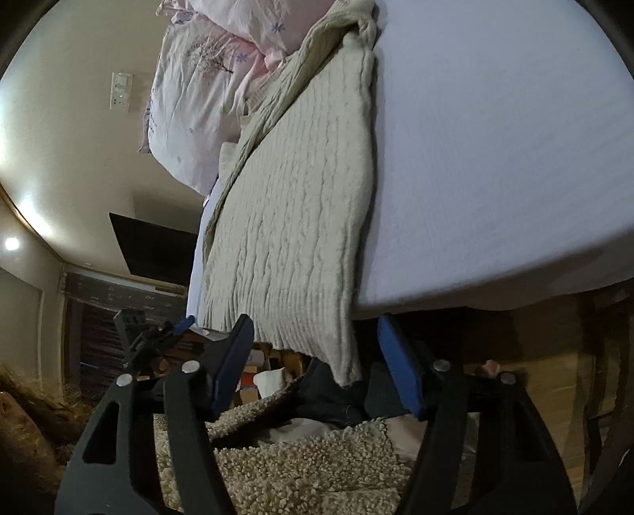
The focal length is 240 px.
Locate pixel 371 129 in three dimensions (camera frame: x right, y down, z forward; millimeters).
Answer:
(38, -89, 147)

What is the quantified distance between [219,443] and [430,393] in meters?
0.27

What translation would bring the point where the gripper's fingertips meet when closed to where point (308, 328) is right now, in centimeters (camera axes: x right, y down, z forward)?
(-0.6, 0.6, 1.9)

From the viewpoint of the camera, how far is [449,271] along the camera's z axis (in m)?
0.09

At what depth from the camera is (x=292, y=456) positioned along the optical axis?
180mm

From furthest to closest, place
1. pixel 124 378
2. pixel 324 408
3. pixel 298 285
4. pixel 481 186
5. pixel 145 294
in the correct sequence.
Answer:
1. pixel 145 294
2. pixel 324 408
3. pixel 298 285
4. pixel 481 186
5. pixel 124 378

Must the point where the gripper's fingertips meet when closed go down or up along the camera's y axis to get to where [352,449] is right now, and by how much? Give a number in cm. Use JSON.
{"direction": "down", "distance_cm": 15.4}

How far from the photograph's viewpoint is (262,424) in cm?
27.5

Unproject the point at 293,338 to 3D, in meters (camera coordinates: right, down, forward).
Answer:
(-0.016, 0.056, 0.166)

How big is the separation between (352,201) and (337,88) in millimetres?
127

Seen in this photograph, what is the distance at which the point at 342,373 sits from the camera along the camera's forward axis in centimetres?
12.0

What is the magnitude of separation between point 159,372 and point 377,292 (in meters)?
0.45

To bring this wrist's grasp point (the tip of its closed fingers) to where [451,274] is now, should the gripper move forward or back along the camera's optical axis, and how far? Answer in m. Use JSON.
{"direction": "back", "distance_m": 0.037}

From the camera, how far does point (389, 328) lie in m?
0.10

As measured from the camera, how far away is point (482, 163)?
8.4 cm

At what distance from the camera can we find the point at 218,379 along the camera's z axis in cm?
7.1

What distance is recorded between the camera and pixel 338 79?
18.2 cm

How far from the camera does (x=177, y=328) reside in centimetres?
41.3

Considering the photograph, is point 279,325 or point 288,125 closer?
point 279,325

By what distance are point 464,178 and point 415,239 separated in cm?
3.8

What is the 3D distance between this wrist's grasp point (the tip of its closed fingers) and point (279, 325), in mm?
58

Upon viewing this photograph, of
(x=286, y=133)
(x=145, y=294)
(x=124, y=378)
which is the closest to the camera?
(x=124, y=378)

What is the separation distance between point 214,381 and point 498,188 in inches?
5.12

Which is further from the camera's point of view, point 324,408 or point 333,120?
point 324,408

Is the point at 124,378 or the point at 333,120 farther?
the point at 333,120

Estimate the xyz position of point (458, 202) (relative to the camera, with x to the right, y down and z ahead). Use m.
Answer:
(0.063, -0.025, 0.093)

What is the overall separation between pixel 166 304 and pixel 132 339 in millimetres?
3097
